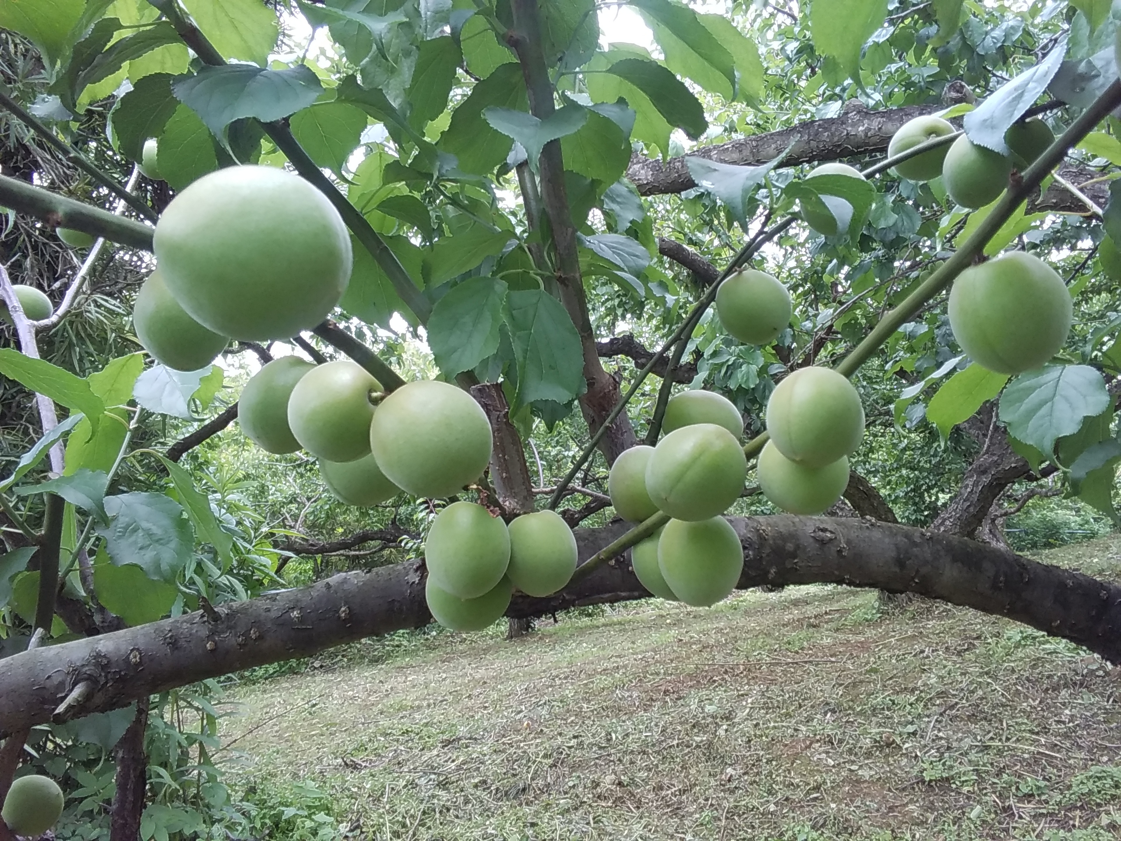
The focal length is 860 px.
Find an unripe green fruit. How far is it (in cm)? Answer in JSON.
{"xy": [253, 253], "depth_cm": 18.4}
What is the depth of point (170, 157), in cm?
27.5
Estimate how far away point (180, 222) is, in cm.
18.3
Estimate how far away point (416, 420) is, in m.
0.228
